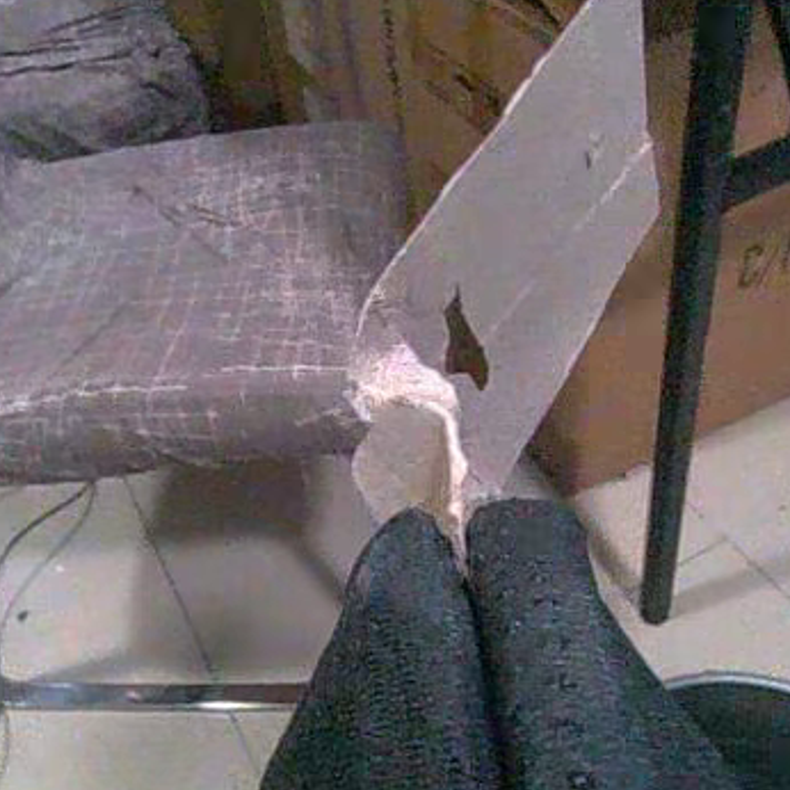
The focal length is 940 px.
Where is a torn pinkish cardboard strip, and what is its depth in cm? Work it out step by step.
Position in the image: (478, 320)
Opposite edges: (370, 502), (643, 37)
Apparent size = √((643 − 370)² + (502 − 37)²) = 539 px
Actual size ≈ 7.5 cm
Depth = focal length × actual size ÷ apparent size = 940 × 7.5 ÷ 539 = 13.1 cm
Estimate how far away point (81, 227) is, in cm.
77.0
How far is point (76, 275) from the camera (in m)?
0.72
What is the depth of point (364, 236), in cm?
70.5
